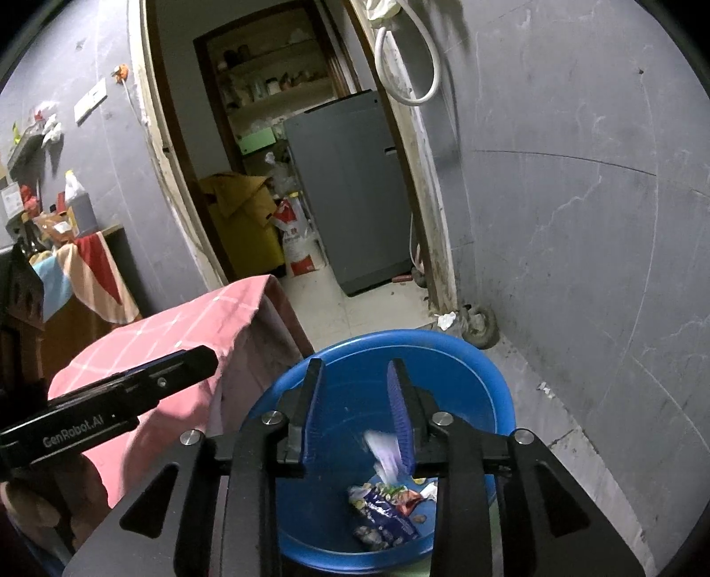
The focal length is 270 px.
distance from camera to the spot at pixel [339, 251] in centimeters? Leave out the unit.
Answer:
117
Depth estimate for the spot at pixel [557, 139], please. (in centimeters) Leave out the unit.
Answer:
31
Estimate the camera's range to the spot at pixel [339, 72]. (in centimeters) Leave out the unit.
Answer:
143
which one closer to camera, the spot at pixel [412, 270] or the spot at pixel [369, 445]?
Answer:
spot at pixel [369, 445]
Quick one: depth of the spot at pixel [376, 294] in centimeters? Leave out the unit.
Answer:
127
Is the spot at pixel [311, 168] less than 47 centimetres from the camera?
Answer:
Nope.
